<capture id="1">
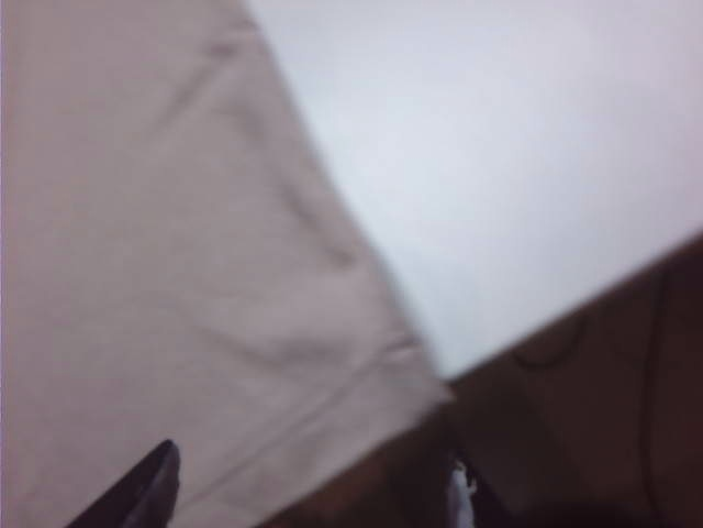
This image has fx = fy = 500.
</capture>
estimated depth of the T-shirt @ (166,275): 8.6 in
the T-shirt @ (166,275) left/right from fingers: Left 3.0 in
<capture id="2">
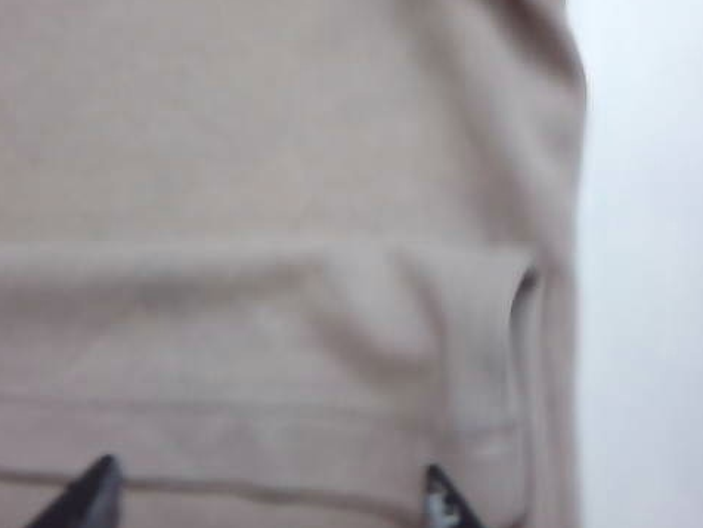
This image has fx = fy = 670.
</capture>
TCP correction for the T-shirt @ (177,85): Left 1.6 in, up 0.4 in
